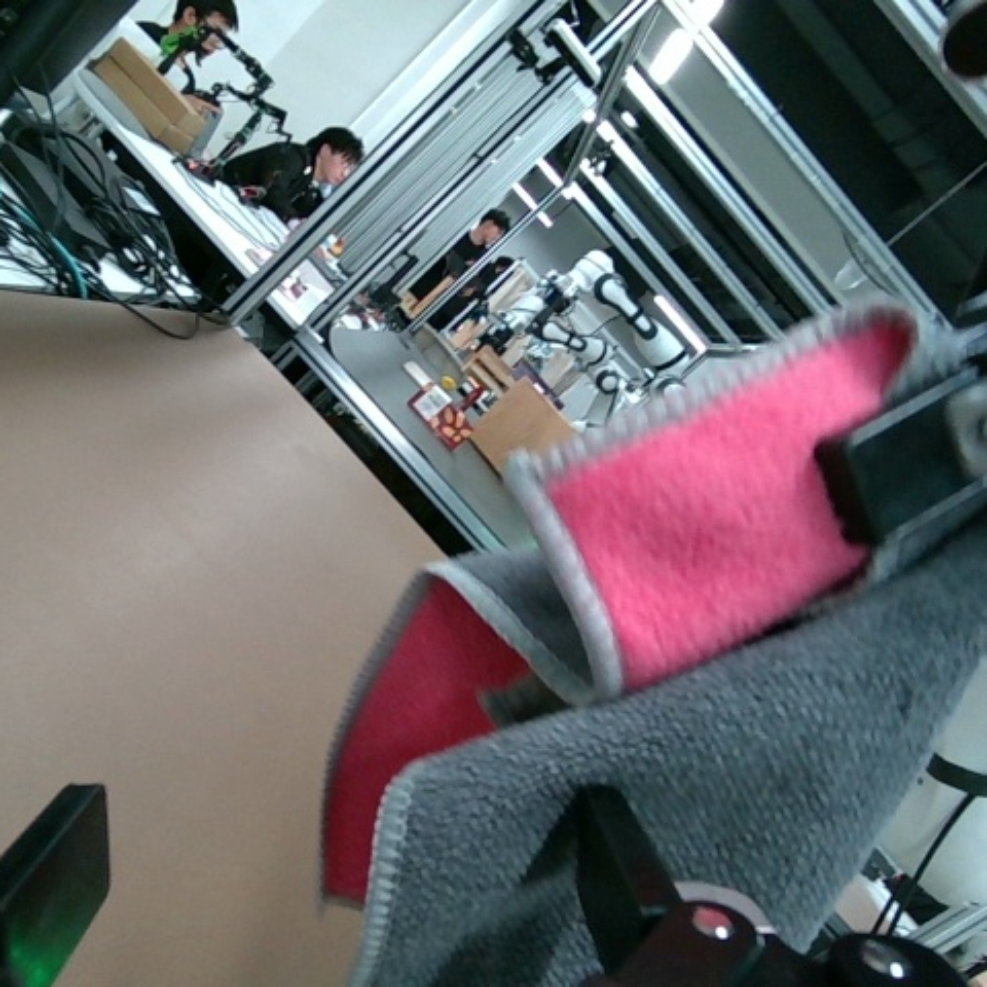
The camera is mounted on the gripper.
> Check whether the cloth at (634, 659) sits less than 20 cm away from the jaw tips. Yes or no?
yes
